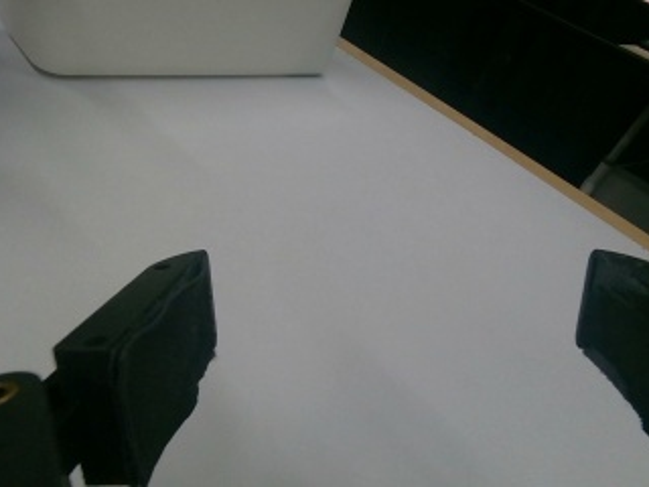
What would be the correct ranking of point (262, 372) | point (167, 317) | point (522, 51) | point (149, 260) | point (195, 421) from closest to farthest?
point (167, 317) < point (195, 421) < point (262, 372) < point (149, 260) < point (522, 51)

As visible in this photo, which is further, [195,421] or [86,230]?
[86,230]

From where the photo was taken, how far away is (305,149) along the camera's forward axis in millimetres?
337

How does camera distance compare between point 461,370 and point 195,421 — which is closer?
point 195,421

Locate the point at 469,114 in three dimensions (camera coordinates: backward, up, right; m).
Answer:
(-1.555, 0.465, 0.525)

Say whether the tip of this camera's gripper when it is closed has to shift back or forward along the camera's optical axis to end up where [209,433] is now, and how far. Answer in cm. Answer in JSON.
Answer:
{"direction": "forward", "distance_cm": 4.9}

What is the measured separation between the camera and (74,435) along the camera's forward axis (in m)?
0.062

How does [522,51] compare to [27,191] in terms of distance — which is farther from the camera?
[522,51]

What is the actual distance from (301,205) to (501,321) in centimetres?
14.0

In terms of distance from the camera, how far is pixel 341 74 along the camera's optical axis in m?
0.490

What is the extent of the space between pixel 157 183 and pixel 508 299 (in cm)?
22.0

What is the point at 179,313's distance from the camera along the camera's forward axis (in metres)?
0.077

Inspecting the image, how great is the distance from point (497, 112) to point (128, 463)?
6.049 feet

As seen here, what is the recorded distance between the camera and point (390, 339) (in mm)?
217

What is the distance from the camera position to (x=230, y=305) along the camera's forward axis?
206mm

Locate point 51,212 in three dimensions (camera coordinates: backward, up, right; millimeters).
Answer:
(-219, 15, -130)

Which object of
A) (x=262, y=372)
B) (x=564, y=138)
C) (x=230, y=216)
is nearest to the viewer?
(x=262, y=372)

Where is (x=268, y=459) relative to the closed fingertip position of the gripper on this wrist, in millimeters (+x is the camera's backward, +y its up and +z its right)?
(-47, -71, -37)

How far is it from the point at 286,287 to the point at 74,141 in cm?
15.6

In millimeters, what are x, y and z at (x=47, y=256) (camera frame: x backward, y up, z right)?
(-199, -6, -119)

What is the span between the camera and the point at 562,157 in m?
1.685

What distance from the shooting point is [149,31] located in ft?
1.058

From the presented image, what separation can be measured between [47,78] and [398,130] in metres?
0.278

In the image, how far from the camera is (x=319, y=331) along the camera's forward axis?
208 millimetres

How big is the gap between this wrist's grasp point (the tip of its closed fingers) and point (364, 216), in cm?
18.2

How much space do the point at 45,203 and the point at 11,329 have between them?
2.96 inches

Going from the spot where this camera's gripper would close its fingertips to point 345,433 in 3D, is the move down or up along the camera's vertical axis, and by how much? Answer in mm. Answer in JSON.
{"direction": "down", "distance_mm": 68}
